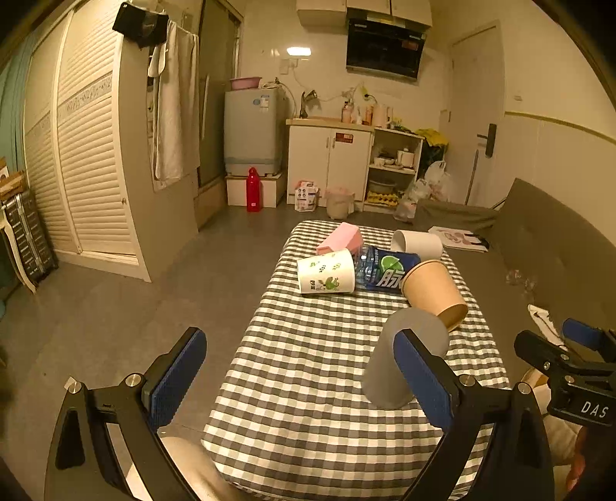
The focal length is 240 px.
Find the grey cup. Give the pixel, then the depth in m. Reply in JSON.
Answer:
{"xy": [389, 365], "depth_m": 0.187}

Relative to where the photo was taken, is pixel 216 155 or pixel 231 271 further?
pixel 216 155

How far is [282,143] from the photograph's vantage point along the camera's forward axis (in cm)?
194.1

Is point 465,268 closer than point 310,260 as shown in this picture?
No

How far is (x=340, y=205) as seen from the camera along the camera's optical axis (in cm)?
185.5

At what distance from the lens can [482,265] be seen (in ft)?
2.837

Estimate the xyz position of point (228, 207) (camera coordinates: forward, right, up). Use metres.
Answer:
(2.082, -0.653, 0.518)

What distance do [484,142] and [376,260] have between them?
5.781ft

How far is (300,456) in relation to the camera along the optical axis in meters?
0.170

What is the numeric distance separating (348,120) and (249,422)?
2.200 metres

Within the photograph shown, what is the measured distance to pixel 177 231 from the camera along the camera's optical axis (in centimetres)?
136.1

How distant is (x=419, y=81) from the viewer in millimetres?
1633

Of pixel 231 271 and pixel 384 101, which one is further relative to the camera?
pixel 384 101

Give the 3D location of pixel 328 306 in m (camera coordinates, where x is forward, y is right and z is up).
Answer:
(0.354, 0.043, -0.065)

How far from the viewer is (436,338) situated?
17.8cm

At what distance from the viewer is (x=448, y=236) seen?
3.501 feet

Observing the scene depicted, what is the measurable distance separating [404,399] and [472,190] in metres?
1.895

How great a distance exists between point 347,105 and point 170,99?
152.5 cm
